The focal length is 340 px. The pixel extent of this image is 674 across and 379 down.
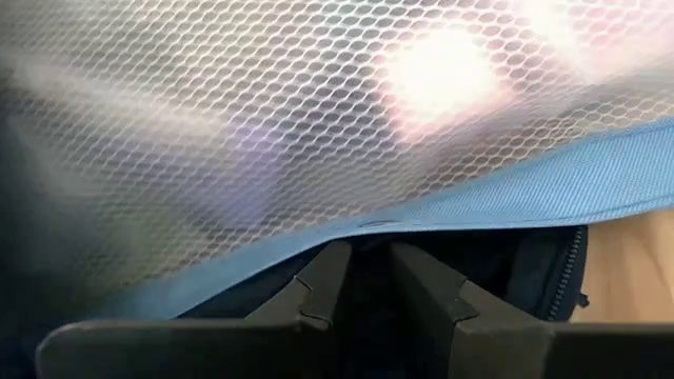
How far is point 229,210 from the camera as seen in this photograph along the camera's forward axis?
0.374 feet

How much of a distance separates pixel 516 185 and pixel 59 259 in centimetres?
15.7

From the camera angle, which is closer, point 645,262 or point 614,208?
point 614,208

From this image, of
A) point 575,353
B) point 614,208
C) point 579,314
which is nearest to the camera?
point 575,353

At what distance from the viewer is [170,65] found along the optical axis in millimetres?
105

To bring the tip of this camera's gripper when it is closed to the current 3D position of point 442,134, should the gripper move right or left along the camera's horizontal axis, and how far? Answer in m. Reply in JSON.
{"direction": "right", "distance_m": 0.022}

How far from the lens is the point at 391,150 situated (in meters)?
0.107

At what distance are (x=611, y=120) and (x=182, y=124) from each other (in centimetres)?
13.3

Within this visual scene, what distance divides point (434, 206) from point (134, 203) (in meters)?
0.099

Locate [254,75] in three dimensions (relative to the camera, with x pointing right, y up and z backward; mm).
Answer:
(-26, 36, -104)

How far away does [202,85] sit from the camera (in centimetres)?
10.5

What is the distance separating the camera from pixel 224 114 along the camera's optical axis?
0.106 m

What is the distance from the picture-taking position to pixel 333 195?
113 mm

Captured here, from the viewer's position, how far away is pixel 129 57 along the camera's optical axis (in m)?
0.105

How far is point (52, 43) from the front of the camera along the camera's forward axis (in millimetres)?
107

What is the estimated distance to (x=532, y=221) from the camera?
9.9 centimetres

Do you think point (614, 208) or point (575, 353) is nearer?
point (575, 353)

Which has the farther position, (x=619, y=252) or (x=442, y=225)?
(x=619, y=252)

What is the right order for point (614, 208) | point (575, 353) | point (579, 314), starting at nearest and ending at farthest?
1. point (575, 353)
2. point (614, 208)
3. point (579, 314)

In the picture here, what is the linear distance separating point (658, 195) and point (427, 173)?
2.62 inches

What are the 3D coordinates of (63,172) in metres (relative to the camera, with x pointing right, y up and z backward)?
(-0.092, 0.007, -0.112)

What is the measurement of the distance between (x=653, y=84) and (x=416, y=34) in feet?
0.233

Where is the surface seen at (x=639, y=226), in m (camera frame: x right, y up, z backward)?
(0.111, -0.013, -0.124)

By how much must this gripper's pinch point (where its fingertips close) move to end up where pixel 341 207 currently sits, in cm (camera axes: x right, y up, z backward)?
(-0.9, 1.4, -0.5)

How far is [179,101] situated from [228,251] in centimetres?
5.1

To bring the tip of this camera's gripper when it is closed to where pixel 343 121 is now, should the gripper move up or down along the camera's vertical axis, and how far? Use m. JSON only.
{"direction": "up", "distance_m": 0.041}

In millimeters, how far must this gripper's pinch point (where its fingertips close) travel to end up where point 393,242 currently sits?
12
